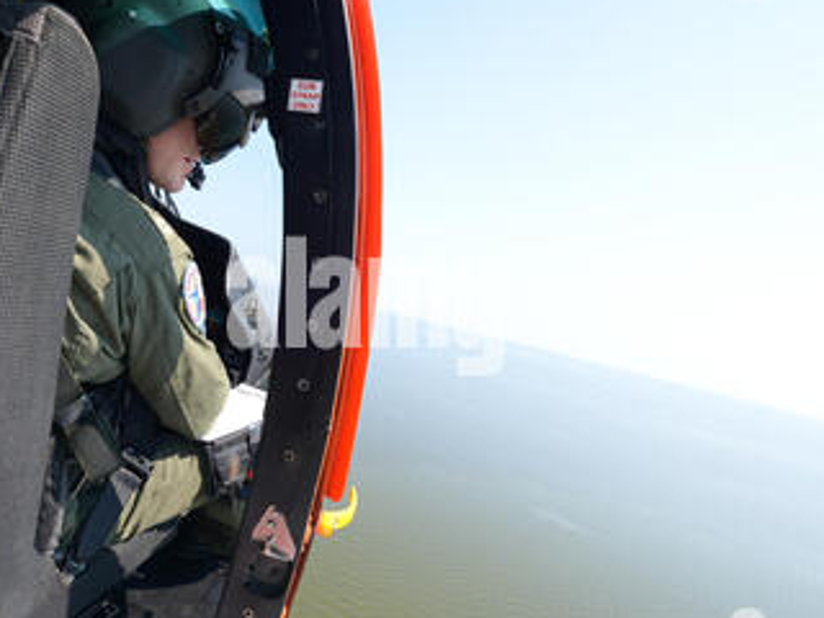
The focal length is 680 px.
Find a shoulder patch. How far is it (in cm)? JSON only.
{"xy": [194, 297], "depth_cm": 96.3}
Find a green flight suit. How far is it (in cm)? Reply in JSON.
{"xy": [145, 343], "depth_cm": 91.3}
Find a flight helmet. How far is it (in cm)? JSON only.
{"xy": [171, 50], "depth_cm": 98.2}
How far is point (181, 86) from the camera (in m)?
1.007
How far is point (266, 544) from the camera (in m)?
0.922
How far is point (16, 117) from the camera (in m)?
0.614
